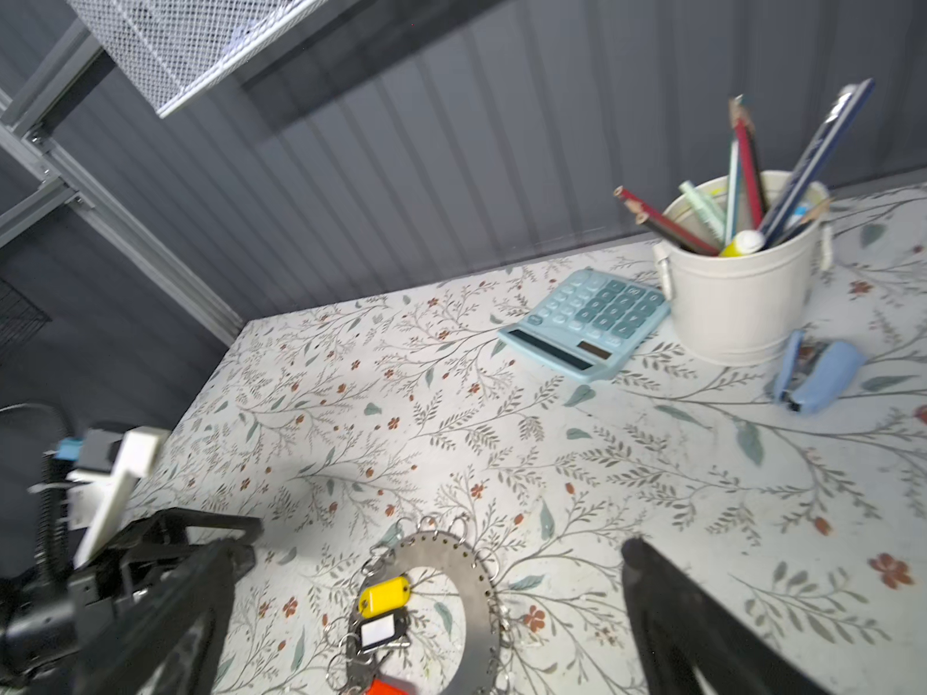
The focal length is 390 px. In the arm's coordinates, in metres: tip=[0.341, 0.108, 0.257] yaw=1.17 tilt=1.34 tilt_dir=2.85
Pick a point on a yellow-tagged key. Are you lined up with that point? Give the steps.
Yellow-tagged key: pixel (385, 597)
Spot straight below the gripper: below the image
Error right in the image ~ -0.156 m
Error up in the image ~ 0.079 m
Image right, in the arm's axes = (cos(yaw), sin(yaw)) = (cos(1.17), sin(1.17)) = (0.390, 0.921)
Image up, in the arm's axes = (-sin(yaw), cos(yaw)) = (-0.921, 0.390)
Move = error right * image right + error up * image up = -0.156 * (0.390, 0.921) + 0.079 * (-0.921, 0.390) = (-0.134, -0.113) m
Goal = tip + move = (0.341, 0.108) + (-0.134, -0.113) = (0.207, -0.005) m
Length of the move = sqrt((-0.134)**2 + (-0.113)**2) = 0.175 m
Lined up (within 0.02 m)? 0.175 >= 0.02, so no
